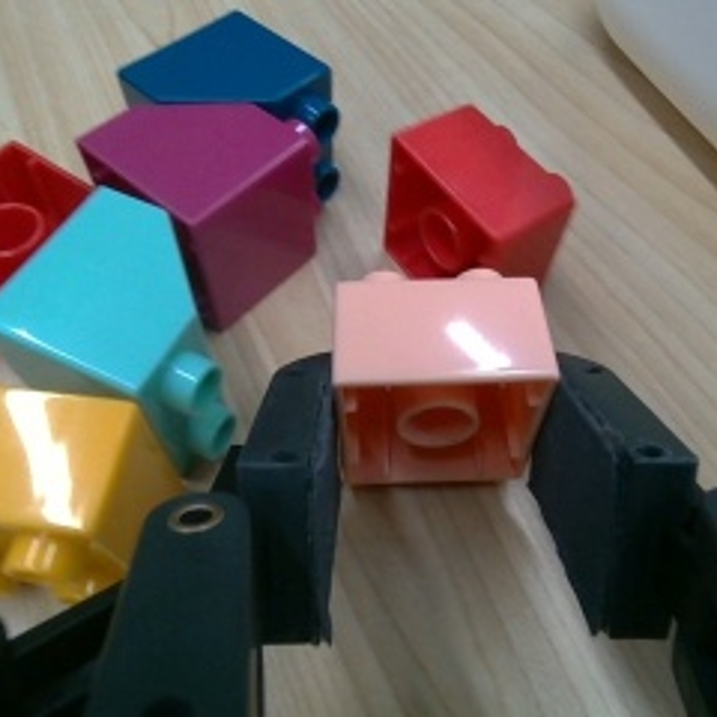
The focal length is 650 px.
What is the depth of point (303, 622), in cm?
7.4
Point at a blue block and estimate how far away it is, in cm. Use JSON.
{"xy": [240, 70], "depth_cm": 12.8}
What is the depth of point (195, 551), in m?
0.06
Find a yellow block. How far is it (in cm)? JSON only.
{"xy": [16, 461], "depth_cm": 8.3}
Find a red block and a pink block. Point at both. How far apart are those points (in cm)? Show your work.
Red block: pixel (470, 186), depth: about 11.3 cm
Pink block: pixel (440, 383), depth: about 7.8 cm
Difference across the image: about 3.4 cm
Depth difference = 11.3 - 7.8 = 3.5 cm
Distance = sqrt(difference across the image^2 + depth difference^2) = sqrt(3.4^2 + 3.5^2) = 4.9 cm
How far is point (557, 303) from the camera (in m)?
0.14
